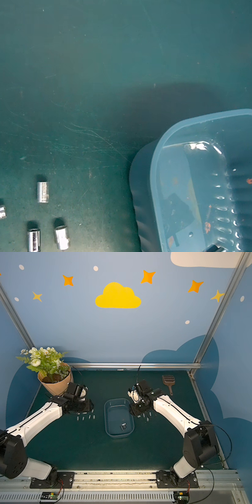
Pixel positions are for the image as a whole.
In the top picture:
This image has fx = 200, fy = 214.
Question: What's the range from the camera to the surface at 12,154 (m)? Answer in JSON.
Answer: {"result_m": 0.179}

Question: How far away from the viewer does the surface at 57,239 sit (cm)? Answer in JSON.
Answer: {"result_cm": 17.8}

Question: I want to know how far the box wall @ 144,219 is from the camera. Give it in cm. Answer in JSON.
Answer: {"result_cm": 19.5}

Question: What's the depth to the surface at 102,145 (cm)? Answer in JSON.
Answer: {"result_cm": 22.0}

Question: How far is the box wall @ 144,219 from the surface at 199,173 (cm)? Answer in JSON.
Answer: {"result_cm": 10.6}

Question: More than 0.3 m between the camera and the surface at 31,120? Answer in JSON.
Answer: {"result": false}

